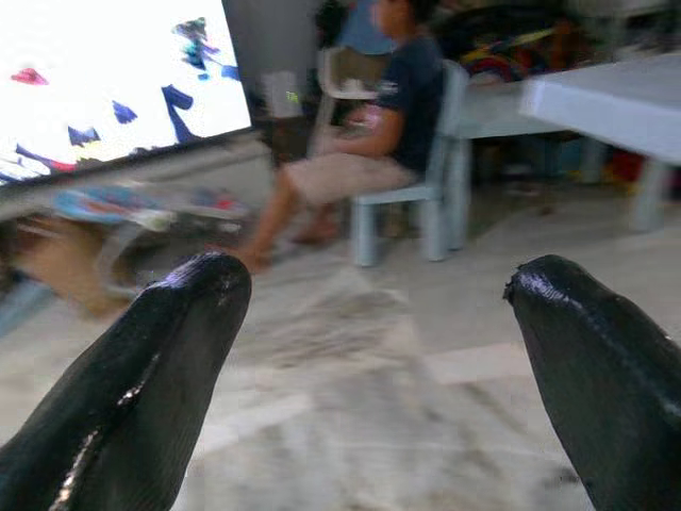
The spot at pixel (568, 324) appears at a camera distance of 8.0 cm.
The depth of the spot at pixel (467, 408) minus the depth of the spot at pixel (495, 487) comes out to 14.2 cm.
Seen from the camera, of the spot at pixel (334, 424) and the spot at pixel (551, 385) the further one is the spot at pixel (334, 424).
Looking at the spot at pixel (341, 350) and the spot at pixel (282, 434), the one further back is the spot at pixel (341, 350).
Straight-line distance, the spot at pixel (495, 487) to the spot at pixel (341, 350): 50.4 cm.
Taking depth into account, the spot at pixel (551, 385) and the spot at pixel (282, 434) are 101.9 cm apart.
